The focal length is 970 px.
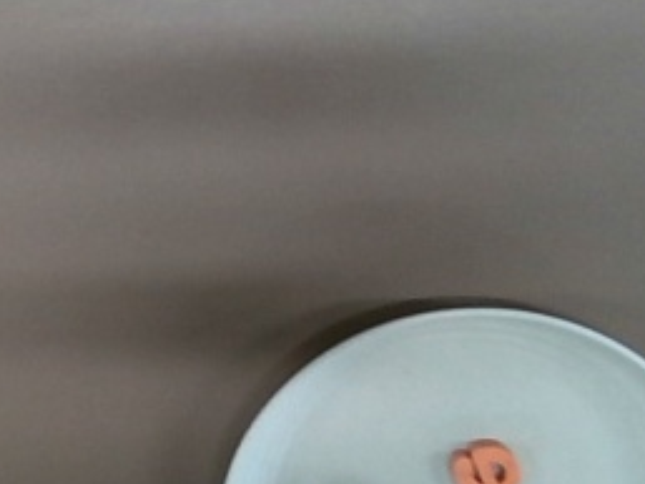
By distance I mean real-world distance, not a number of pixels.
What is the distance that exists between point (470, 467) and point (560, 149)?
0.428ft

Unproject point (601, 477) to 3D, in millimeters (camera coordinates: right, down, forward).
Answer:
(109, 94, 410)

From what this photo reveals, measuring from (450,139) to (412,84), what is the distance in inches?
1.01

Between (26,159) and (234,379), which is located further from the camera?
(234,379)

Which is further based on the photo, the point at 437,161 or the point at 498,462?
the point at 498,462

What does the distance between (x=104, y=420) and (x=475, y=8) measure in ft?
0.726

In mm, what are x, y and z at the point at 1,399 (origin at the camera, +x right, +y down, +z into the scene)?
(-137, 68, 400)

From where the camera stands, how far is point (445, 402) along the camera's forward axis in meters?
0.401

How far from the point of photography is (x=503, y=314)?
372mm

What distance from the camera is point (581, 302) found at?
0.398 metres

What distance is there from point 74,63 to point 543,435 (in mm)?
237

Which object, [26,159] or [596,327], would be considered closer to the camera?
[26,159]

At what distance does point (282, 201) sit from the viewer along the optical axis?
384 mm

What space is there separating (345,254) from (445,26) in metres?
0.094

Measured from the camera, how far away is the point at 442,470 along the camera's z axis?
1.341 feet

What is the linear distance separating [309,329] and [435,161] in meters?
0.083

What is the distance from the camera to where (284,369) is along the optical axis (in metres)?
0.401

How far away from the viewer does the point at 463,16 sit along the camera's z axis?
36.9cm

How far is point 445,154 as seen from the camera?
0.382m

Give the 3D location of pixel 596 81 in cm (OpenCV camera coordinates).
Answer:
(9.9, -5.9, 37.8)

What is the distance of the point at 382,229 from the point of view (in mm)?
388
